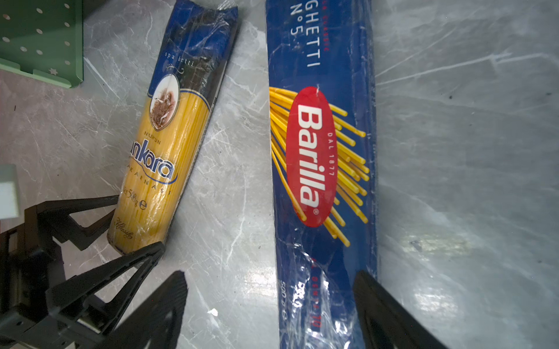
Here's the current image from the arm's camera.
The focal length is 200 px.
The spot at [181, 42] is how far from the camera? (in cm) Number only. 20
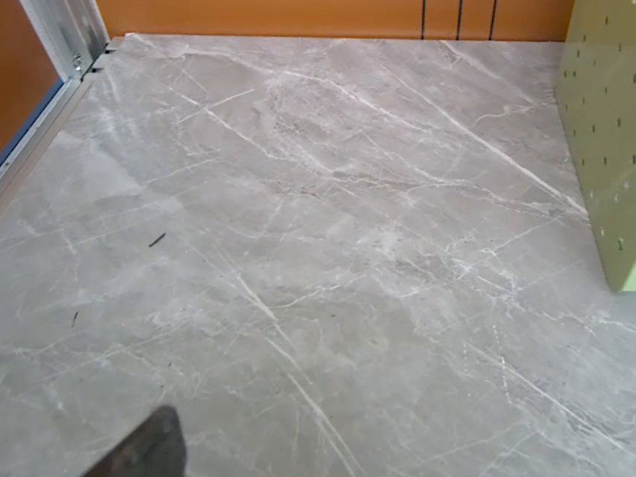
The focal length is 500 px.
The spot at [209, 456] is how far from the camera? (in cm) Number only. 27
